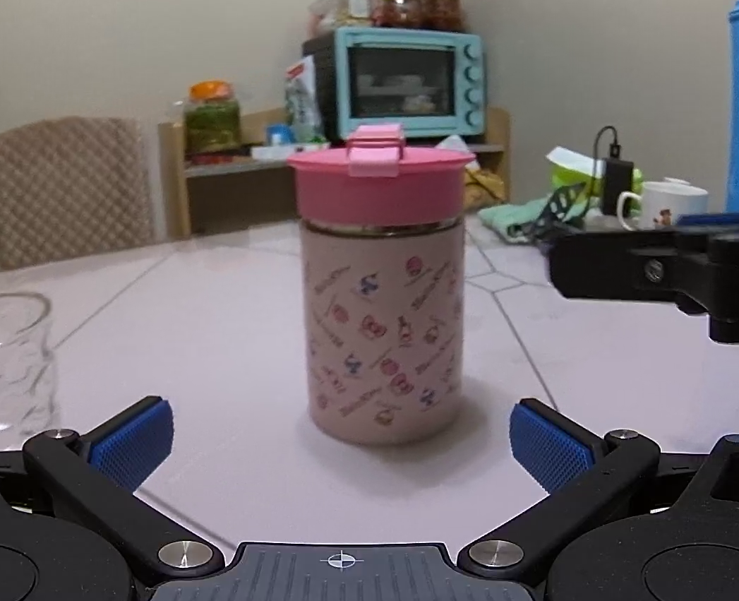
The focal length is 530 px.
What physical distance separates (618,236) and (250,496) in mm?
190

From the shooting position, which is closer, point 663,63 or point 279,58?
point 663,63

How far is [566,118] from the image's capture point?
3.904 ft

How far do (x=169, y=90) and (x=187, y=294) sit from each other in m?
1.03

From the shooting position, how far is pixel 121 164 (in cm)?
117.6

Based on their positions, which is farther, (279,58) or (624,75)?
(279,58)

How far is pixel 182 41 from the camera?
125.0 cm

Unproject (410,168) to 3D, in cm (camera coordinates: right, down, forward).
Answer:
(1.7, -5.5, 21.5)

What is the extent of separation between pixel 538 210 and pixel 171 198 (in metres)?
0.87

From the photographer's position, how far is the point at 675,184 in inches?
21.33

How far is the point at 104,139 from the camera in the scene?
1.15 metres

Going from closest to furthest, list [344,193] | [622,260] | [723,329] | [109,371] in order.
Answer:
[723,329], [622,260], [344,193], [109,371]

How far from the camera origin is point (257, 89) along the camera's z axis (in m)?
1.38

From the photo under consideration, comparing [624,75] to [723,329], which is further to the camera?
[624,75]

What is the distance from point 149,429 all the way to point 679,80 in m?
1.15

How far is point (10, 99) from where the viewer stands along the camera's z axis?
109.0 centimetres

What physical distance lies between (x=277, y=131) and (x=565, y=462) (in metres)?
1.41

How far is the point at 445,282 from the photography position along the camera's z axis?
0.25 metres

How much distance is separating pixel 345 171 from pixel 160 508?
174mm

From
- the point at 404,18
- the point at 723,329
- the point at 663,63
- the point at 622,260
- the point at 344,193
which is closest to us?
the point at 723,329

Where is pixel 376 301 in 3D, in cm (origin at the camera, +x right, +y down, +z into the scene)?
(0.3, 0.0, 24.0)

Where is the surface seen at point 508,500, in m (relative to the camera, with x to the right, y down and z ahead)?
(0.064, 0.091, 0.224)

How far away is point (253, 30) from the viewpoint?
132.5cm
